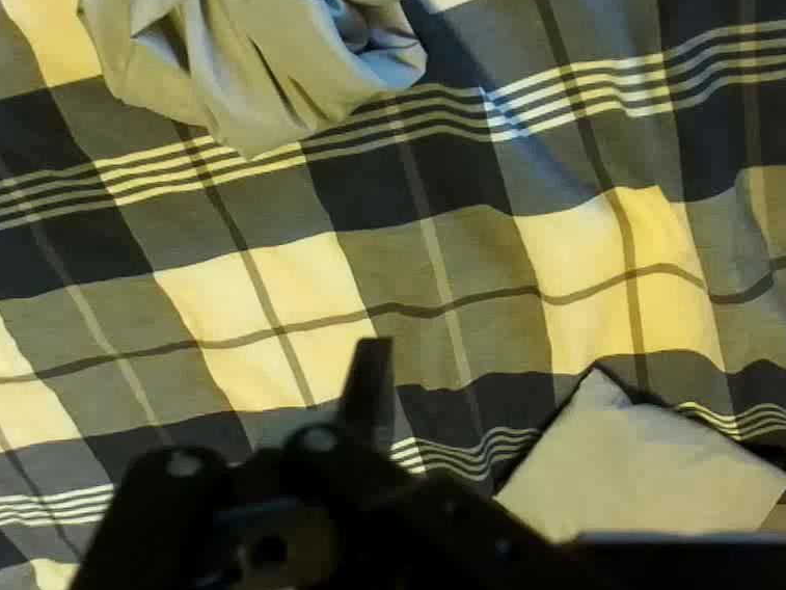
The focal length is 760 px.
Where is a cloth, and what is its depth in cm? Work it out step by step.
Location: (244, 18)
Edges: (90, 34), (413, 34)
Apparent size = 413 - 90 = 323 px
Real size ≈ 19.5 cm
Distance = focal length × real size / apparent size = 760 × 19.5 / 323 = 45.9 cm
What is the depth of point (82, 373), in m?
0.68
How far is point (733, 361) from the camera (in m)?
0.60
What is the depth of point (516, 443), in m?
0.68
